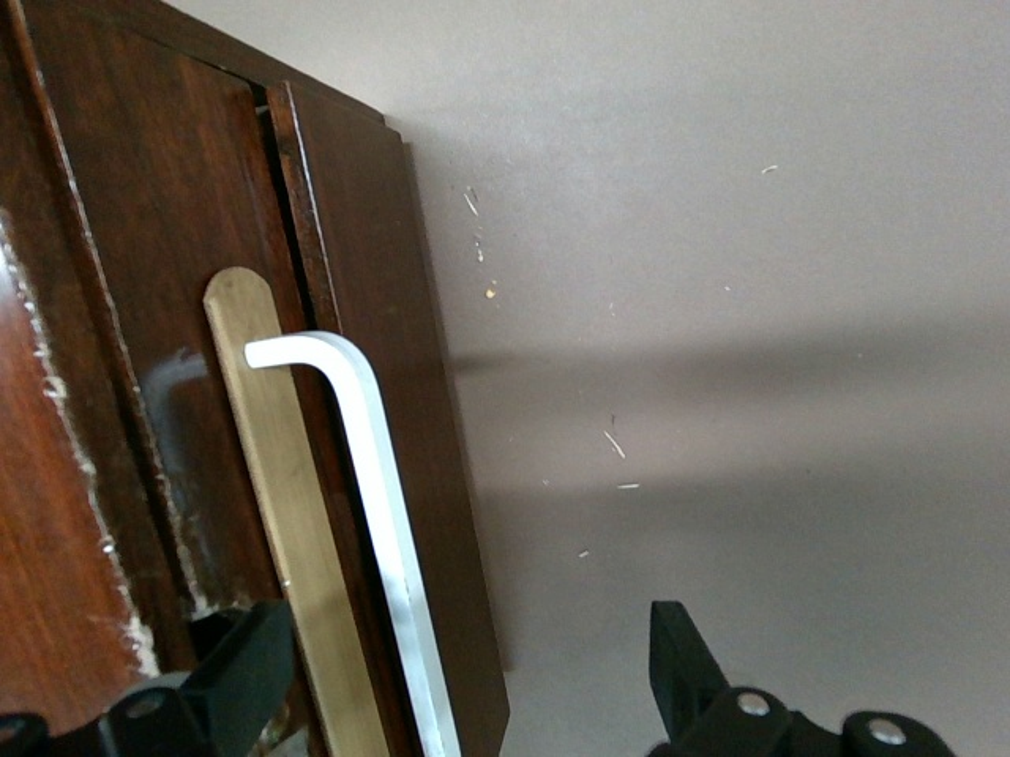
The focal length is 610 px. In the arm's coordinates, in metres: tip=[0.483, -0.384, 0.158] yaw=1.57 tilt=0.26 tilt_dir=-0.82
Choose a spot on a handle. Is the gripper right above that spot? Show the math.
Handle: pixel (324, 350)
Going straight down, the gripper lands at: (549, 423)
Error right in the picture ≈ -0.042 m
Error up in the picture ≈ 0.069 m
Picture right, in the arm's axes = (cos(yaw), sin(yaw)) = (cos(1.57), sin(1.57)) = (0.001, 1.000)
Picture up, in the arm's axes = (-sin(yaw), cos(yaw)) = (-1.000, 0.001)
Move = error right * picture right + error up * picture up = -0.042 * (0.001, 1.000) + 0.069 * (-1.000, 0.001) = (-0.069, -0.042) m
Goal = tip + move = (0.483, -0.384) + (-0.069, -0.042) = (0.414, -0.426) m
Length of the move = sqrt((-0.069)^2 + (-0.042)^2) = 0.081 m
Lined up (within 0.02 m)? 0.081 >= 0.02, so no
